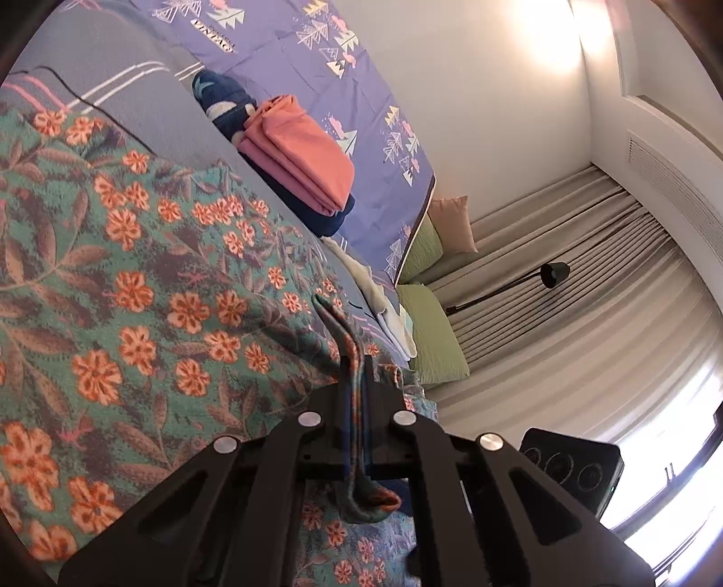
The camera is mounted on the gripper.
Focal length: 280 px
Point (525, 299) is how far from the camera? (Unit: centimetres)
roughly 128.8 centimeters
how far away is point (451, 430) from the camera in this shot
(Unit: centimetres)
roughly 122.4 centimeters
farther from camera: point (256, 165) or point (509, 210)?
point (509, 210)
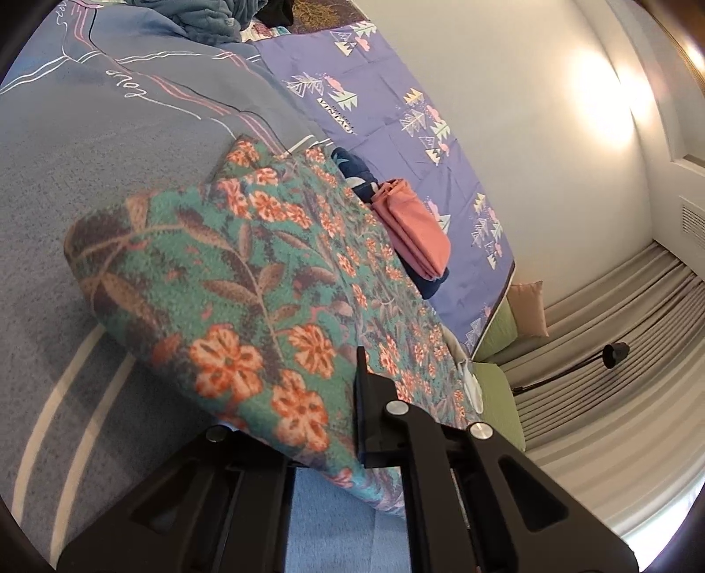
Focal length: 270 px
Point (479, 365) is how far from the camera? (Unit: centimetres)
roughly 129.1 centimeters
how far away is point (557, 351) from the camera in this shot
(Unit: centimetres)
roughly 123.1 centimeters
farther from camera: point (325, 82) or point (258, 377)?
point (325, 82)
